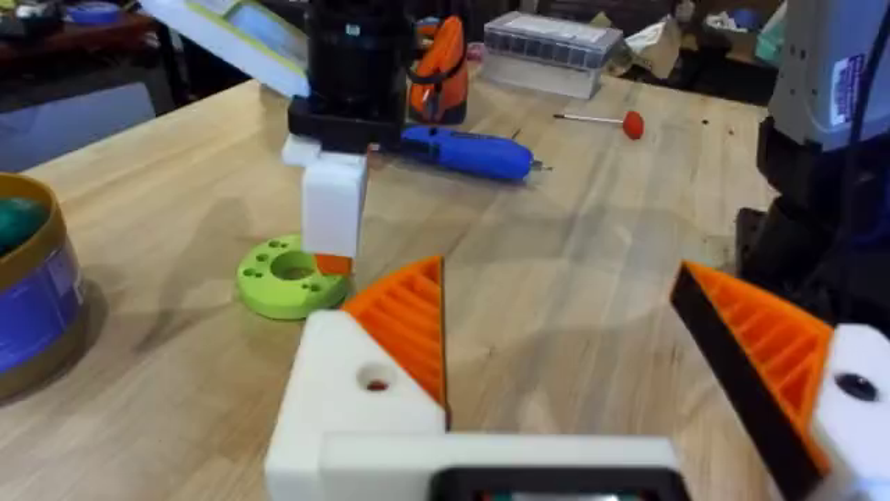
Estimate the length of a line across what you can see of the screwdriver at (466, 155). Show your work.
True size ≈ 4.4 cm
Edge pixels: (463, 173), (470, 133)
Size in pixels = √((470 − 463)² + (173 − 133)²) = 41 px
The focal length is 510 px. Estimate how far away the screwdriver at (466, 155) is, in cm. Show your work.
Distance from the camera = focal length × true size ÷ size in pixels = 510 × 4.4 ÷ 41 = 54.7 cm
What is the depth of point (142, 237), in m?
0.456
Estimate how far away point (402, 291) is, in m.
0.172
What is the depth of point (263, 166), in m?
0.571
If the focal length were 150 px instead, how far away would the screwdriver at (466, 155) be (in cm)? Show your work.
Distance from the camera = focal length × true size ÷ size in pixels = 150 × 4.4 ÷ 41 = 16.1 cm
